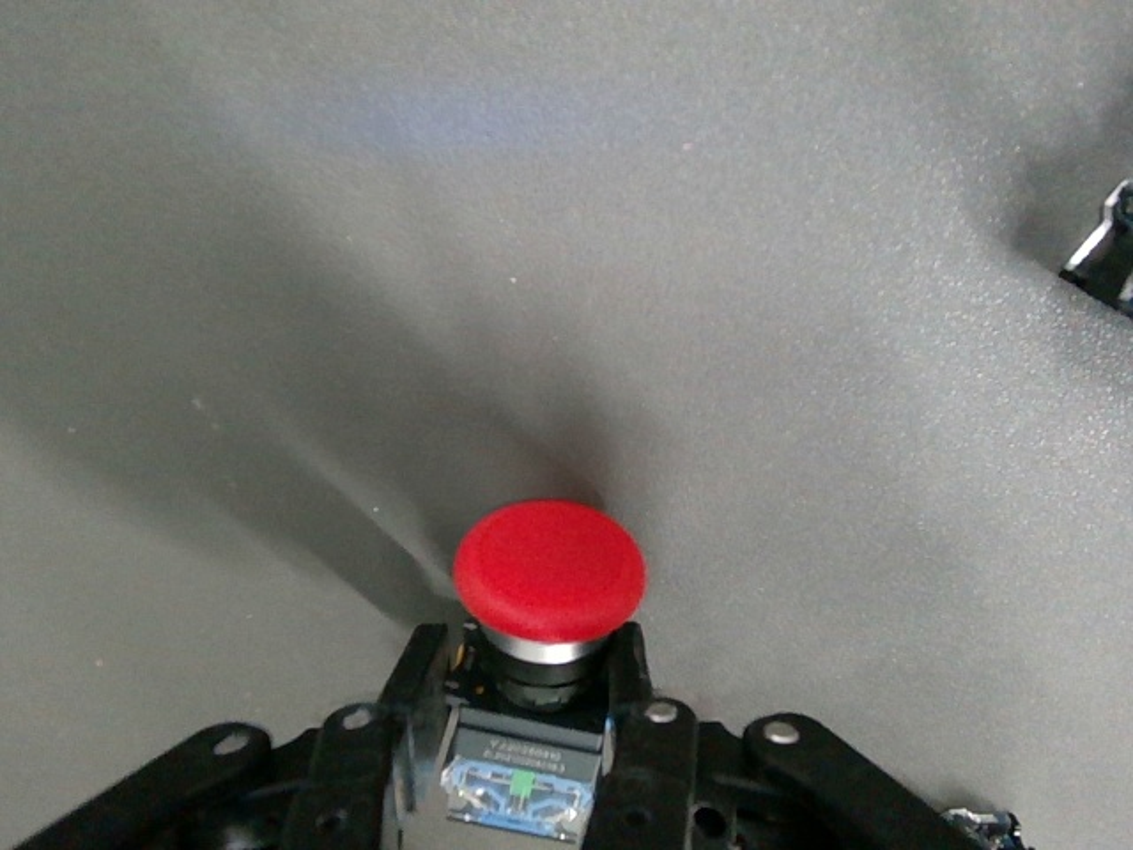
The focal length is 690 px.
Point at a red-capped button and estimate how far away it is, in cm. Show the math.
Pixel: (549, 571)
Opposite edges: (454, 571), (645, 571)
Size in pixels = 645 - 454 = 191 px
Real size ≈ 3.9 cm
Distance = focal length * real size / size in pixels = 690 * 3.9 / 191 = 14.1 cm
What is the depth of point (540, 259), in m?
0.132
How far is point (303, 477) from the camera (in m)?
0.160
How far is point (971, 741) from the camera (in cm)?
17.3
